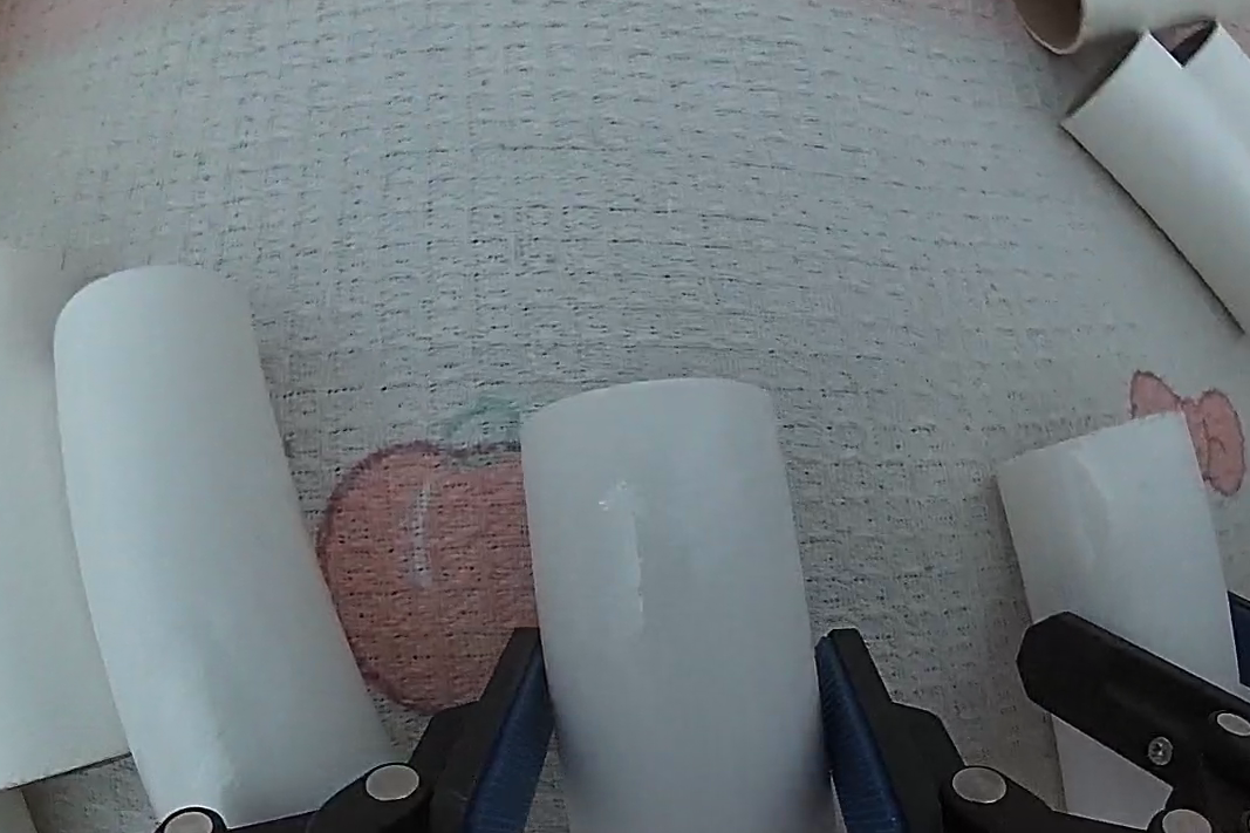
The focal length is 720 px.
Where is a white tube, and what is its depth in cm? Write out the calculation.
Position in the image: (662, 526)
Endpoints: (558, 732), (817, 693)
Apparent span = √((817 − 558)² + (732 − 693)²) = 262 px
Physical span ≈ 4.1 cm
Depth = focal length × physical span ÷ apparent span = 720 × 4.1 ÷ 262 = 11.3 cm
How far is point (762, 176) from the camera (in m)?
0.160
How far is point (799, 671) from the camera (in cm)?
10.7
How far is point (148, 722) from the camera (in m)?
0.083
